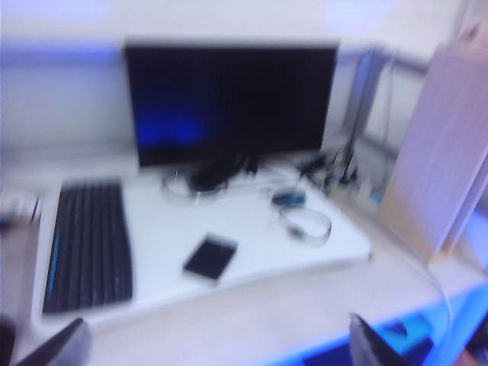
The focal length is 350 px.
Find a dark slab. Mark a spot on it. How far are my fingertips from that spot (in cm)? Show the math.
Where the fingertips would meet: pixel (216, 322), depth ≈ 9.5 cm
Dark slab: pixel (210, 258), depth ≈ 74.3 cm
Ahead = object depth − fingertip depth = 74.3 − 9.5 = 64.8 cm
Right of the fingertips ≈ -7.6 cm
Down from the fingertips ≈ 12.2 cm
Total distance = √(ahead² + right² + down²) = √(64.8² + (-7.6)² + 12.2²) = 66.4 cm
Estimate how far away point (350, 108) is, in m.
1.20
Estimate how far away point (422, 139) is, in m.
0.84
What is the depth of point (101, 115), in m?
0.90
